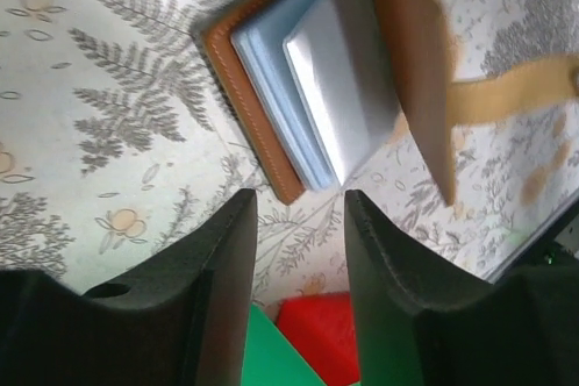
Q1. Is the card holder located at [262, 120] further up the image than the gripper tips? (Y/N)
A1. Y

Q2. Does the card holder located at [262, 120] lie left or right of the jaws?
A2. Left

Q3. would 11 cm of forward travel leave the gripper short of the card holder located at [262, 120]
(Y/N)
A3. N

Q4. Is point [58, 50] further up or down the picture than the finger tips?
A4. Up

